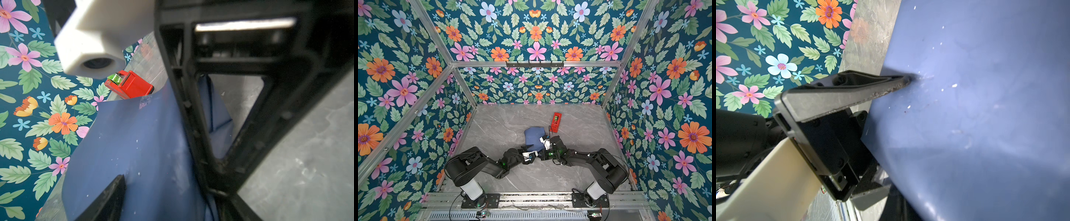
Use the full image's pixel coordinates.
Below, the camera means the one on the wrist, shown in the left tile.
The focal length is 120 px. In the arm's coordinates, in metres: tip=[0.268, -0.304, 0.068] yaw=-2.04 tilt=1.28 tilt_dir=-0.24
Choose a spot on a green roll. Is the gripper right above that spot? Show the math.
Green roll: at (114, 78)
Spot straight below the gripper: (168, 183)
Offset right in the image ≈ -0.157 m
Offset up in the image ≈ 0.250 m
Image right, in the arm's axes = (cos(yaw), sin(yaw)) = (cos(-2.04), sin(-2.04)) = (-0.452, -0.892)
Image up, in the arm's axes = (-sin(yaw), cos(yaw)) = (0.892, -0.452)
Move = offset right * image right + offset up * image up = -0.157 * (-0.452, -0.892) + 0.250 * (0.892, -0.452) = (0.294, 0.027) m
Goal = tip + move = (0.268, -0.304) + (0.294, 0.027) = (0.562, -0.277) m
Distance to move = sqrt(0.294^2 + 0.027^2) = 0.295 m
Lined up (within 0.02 m)? 0.295 >= 0.02, so no
